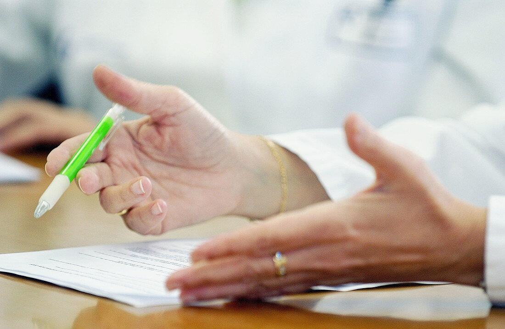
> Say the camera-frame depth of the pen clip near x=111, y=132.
62.4 cm
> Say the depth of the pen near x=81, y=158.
58.1 cm
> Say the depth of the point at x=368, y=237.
49.0 cm
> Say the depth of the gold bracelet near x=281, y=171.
73.8 cm
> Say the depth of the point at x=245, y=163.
70.6 cm
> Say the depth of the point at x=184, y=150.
65.2 cm
